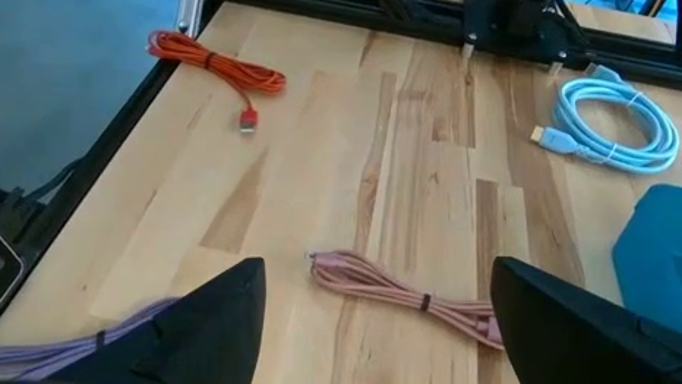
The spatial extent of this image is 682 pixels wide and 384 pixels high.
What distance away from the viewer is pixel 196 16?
52.9 centimetres

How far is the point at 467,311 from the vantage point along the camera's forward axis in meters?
0.34

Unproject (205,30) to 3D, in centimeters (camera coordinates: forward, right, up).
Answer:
(54.4, -15.5, 18.5)

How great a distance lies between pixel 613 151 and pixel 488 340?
25.2 centimetres

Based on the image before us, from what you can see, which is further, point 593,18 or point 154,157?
point 593,18

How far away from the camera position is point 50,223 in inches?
13.83

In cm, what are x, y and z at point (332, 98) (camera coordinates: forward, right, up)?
(48.8, -0.8, 9.5)

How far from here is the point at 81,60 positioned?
1800 millimetres

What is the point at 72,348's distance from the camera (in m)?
0.29

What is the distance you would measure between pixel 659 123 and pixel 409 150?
273 mm

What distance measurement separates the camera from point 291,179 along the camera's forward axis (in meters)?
0.41

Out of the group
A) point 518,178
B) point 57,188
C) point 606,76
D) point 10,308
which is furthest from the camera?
point 606,76

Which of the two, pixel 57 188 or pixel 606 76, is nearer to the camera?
pixel 57 188

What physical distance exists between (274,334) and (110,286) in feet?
0.39

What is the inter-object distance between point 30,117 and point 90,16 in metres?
0.66

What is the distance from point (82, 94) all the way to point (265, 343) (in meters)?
1.68

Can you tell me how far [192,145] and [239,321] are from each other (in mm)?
363

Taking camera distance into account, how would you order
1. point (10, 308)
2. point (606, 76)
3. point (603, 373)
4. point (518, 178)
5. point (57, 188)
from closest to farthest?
point (603, 373) → point (10, 308) → point (57, 188) → point (518, 178) → point (606, 76)

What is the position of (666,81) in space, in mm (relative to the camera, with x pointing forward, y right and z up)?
(568, 393, 133)

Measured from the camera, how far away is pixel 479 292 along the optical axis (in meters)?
0.36

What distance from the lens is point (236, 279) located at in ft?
0.30

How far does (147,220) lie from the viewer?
0.36 metres

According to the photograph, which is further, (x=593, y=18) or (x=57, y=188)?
(x=593, y=18)
